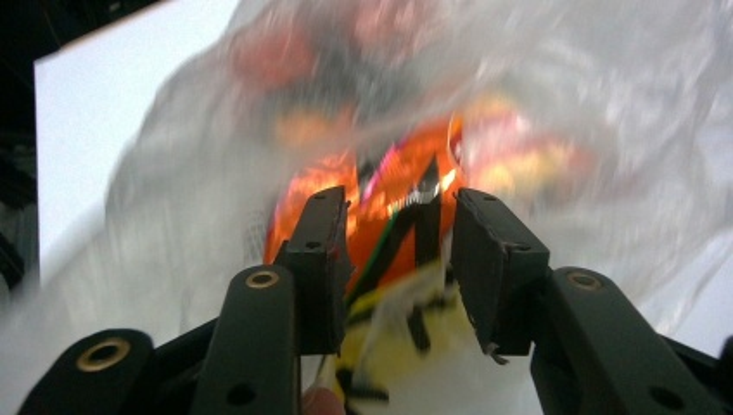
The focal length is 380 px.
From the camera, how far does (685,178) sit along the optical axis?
0.19 m

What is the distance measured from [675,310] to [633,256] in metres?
0.03

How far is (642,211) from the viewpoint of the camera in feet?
0.61

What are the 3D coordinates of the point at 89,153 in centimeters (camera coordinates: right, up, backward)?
(-21.1, 4.1, -28.4)

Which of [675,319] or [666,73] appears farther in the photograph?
[666,73]

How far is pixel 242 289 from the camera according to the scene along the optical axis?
6.8 cm

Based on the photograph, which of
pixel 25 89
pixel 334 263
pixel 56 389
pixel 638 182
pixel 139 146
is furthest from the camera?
pixel 25 89

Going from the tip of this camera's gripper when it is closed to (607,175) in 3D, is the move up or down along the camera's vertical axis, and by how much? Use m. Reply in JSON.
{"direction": "up", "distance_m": 0.023}

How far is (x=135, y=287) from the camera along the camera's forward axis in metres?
0.21

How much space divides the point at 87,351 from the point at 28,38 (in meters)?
1.48

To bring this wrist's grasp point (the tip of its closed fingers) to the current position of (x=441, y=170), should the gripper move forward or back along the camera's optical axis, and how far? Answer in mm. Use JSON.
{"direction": "forward", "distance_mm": 23}

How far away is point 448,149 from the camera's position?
5.46 inches

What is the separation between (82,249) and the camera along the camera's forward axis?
0.23 metres

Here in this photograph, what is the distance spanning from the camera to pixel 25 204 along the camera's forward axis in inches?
45.62

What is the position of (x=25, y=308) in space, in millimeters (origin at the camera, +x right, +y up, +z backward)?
(-200, -60, -219)

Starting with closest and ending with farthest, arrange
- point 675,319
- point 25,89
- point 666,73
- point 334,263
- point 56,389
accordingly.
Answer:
point 56,389, point 334,263, point 675,319, point 666,73, point 25,89

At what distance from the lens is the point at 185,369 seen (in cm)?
6.4

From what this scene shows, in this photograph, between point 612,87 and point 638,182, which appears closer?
point 638,182

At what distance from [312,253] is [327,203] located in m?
0.02

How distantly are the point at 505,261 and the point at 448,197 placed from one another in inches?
2.56

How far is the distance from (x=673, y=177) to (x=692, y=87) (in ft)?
0.23

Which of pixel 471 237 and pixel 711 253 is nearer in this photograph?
pixel 471 237

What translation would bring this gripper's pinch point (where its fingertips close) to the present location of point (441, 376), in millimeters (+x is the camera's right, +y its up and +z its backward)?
(22, -65, -45)

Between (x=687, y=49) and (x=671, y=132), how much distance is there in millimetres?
74

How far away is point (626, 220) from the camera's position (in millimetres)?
184

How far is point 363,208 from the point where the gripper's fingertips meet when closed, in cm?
2.4

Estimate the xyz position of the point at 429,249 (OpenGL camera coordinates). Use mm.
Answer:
(23, -15, -133)
